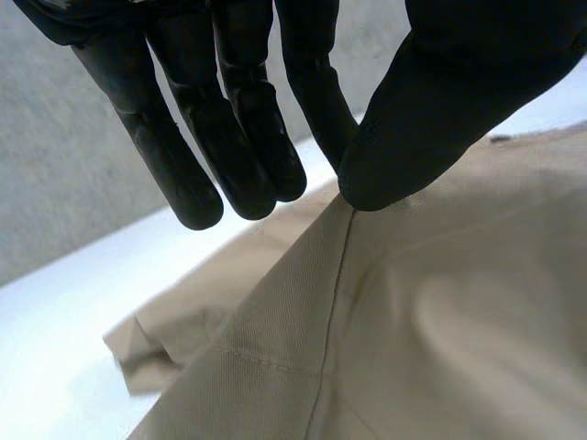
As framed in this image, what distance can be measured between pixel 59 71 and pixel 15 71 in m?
0.06

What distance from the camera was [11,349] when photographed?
40.6 cm

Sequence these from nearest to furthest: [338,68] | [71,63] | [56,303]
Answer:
1. [56,303]
2. [71,63]
3. [338,68]

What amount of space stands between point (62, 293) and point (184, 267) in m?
0.19

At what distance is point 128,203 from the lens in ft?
2.15

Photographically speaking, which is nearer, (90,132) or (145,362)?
(145,362)

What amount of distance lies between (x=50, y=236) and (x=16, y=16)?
1.101 feet

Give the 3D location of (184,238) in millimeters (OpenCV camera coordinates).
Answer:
(-164, 24, 537)

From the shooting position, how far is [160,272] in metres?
0.46

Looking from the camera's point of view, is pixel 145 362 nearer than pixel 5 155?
Yes

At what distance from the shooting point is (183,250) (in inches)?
19.69

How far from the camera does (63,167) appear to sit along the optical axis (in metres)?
0.59

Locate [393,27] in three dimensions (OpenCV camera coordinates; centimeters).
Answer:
(22.8, -44.7, 81.8)

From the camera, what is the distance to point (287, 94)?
0.74 metres

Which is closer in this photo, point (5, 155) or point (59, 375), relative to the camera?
point (59, 375)

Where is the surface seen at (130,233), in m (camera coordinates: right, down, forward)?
(-0.288, 0.018, 0.632)

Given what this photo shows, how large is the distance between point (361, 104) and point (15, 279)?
30.14 inches

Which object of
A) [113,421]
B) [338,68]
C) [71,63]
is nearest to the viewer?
[113,421]

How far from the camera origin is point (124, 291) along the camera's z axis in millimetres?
444

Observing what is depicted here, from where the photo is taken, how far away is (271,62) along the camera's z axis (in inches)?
27.80

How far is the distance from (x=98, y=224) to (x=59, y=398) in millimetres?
398

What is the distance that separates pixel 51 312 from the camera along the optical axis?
0.46 metres

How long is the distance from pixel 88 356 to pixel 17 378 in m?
0.08
